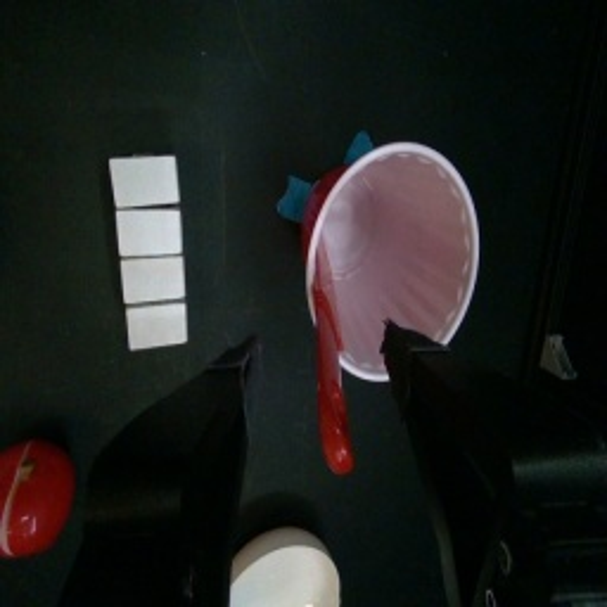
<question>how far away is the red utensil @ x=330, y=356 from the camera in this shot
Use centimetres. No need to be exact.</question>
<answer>15</answer>
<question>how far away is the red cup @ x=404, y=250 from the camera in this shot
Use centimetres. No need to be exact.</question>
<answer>28</answer>
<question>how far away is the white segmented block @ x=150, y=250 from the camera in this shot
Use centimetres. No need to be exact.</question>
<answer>23</answer>
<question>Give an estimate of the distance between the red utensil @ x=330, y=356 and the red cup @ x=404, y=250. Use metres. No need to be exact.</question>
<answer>0.15</answer>
